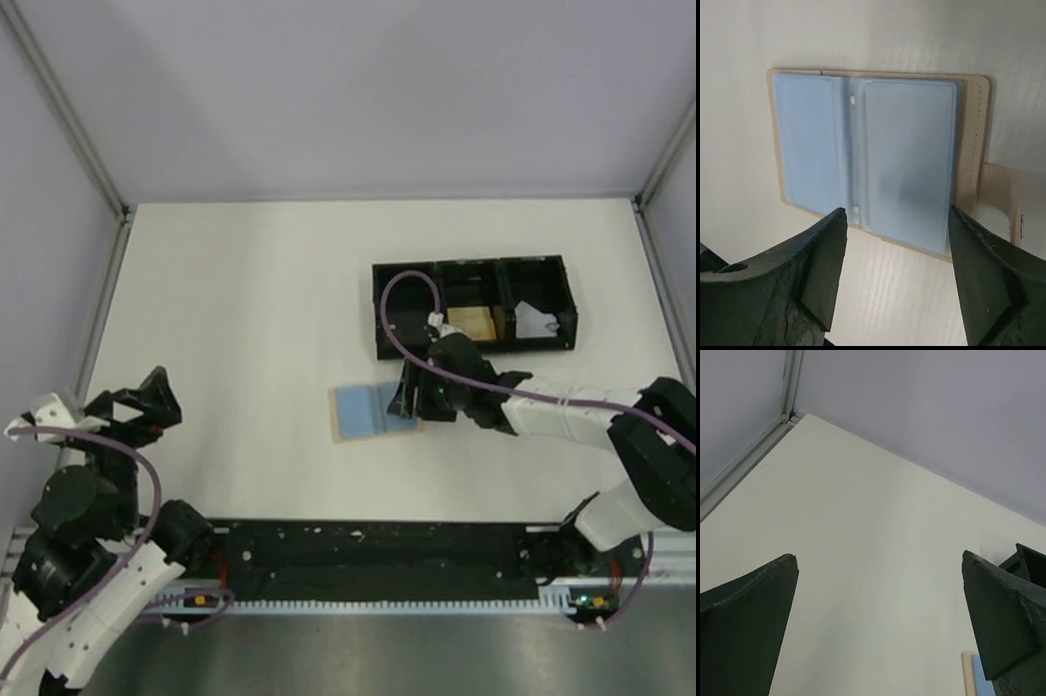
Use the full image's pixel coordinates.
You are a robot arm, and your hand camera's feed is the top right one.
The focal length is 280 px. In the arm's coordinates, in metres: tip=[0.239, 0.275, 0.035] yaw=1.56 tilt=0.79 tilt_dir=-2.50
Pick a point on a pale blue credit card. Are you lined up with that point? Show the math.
Pale blue credit card: at (908, 159)
Going straight down, the gripper lands at: (917, 201)
Offset right in the image ≈ -0.006 m
Offset up in the image ≈ 0.025 m
Image right, in the arm's axes = (cos(yaw), sin(yaw)) = (cos(1.56), sin(1.56)) = (0.011, 1.000)
Image up, in the arm's axes = (-sin(yaw), cos(yaw)) = (-1.000, 0.011)
Move = offset right × image right + offset up × image up = -0.006 × (0.011, 1.000) + 0.025 × (-1.000, 0.011) = (-0.025, -0.006) m
Target = tip + move = (0.239, 0.275) + (-0.025, -0.006) = (0.214, 0.269) m
Distance to move = √((-0.025)² + (-0.006)²) = 0.026 m
Lined up (within 0.02 m)? 0.026 ≥ 0.02, so no
